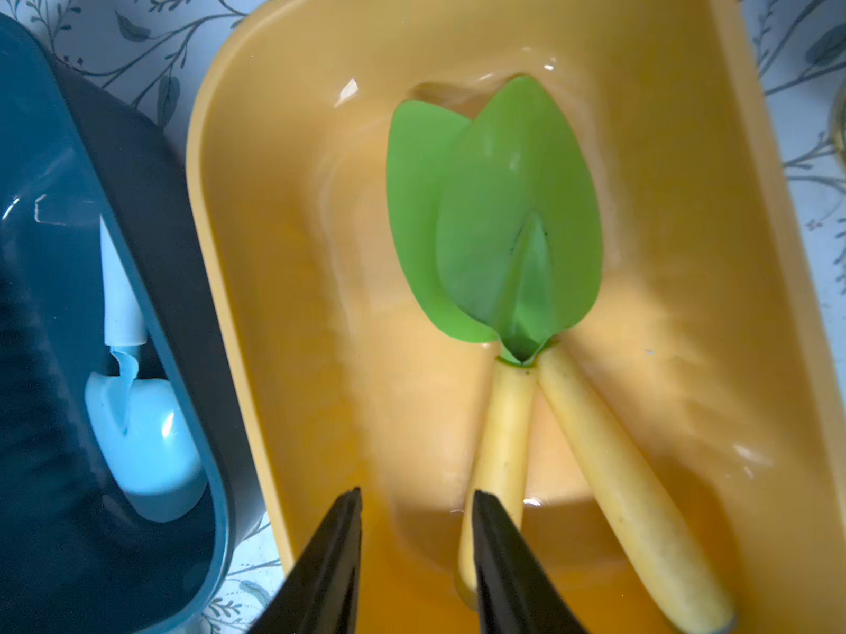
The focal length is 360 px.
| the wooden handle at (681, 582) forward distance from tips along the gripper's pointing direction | 0.7 centimetres |
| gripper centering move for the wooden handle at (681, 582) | right by 8.7 centimetres, then down by 4.2 centimetres |
